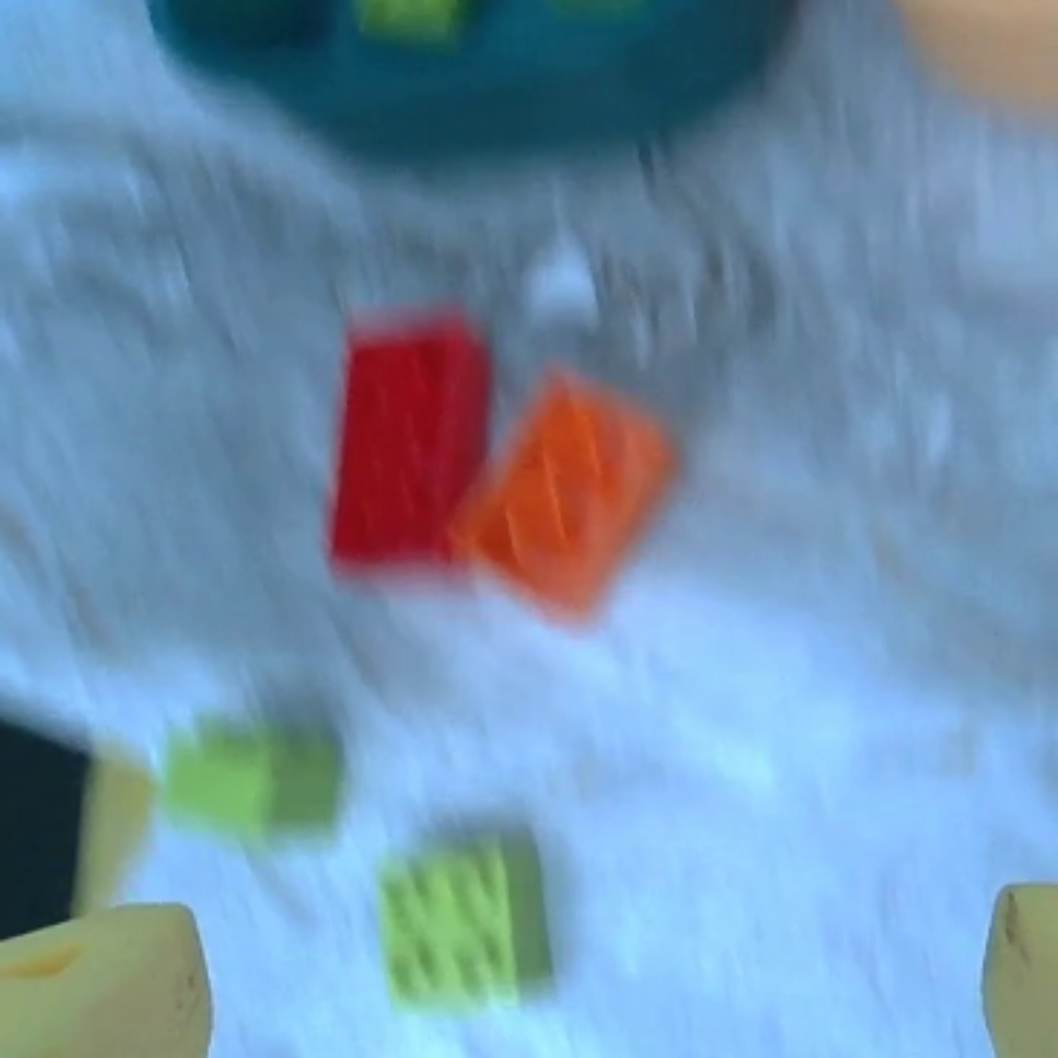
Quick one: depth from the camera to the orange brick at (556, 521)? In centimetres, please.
25.6cm
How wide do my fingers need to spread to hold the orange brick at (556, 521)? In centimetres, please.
3.6cm
